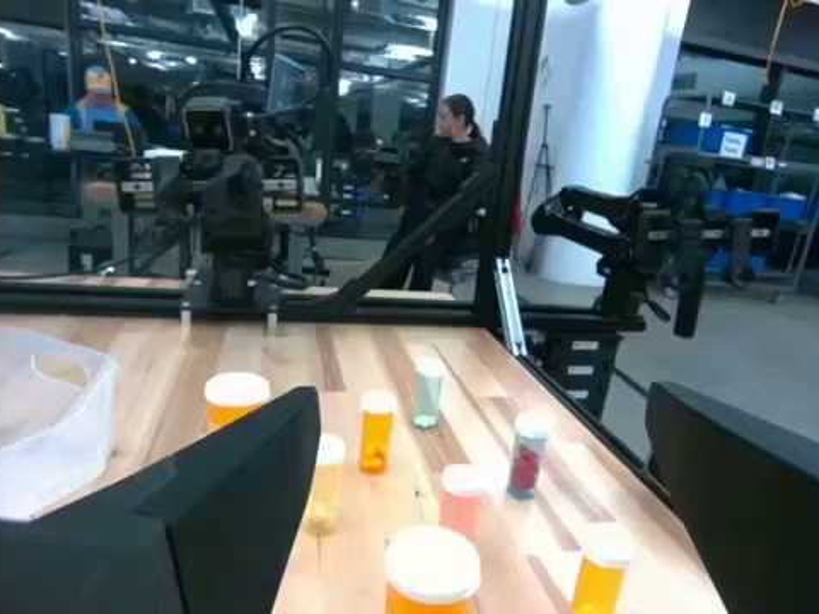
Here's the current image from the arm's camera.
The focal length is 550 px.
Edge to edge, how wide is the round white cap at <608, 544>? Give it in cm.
2.7 centimeters
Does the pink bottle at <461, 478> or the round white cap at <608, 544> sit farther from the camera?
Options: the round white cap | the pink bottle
the pink bottle
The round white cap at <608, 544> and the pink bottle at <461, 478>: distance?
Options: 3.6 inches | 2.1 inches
3.6 inches
